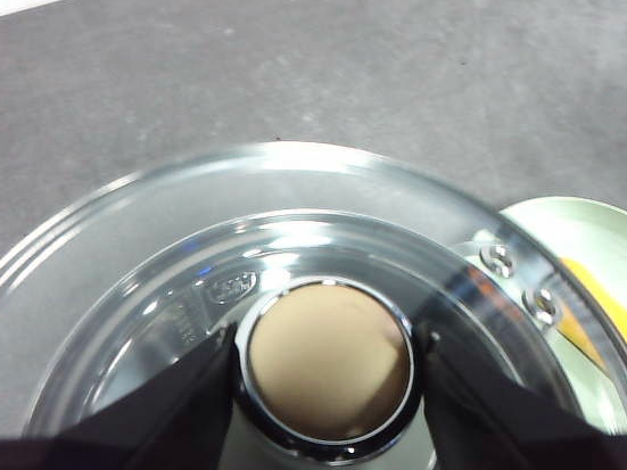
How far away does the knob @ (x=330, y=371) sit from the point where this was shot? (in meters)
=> approximately 0.108 meters
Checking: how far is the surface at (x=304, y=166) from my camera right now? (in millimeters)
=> approximately 209 millimeters
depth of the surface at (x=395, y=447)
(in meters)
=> approximately 0.120 meters
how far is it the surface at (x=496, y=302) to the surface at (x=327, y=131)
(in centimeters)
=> approximately 35.7 centimeters
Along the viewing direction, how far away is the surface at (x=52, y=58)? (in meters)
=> approximately 0.537 meters
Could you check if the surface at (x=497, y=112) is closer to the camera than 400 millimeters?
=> no
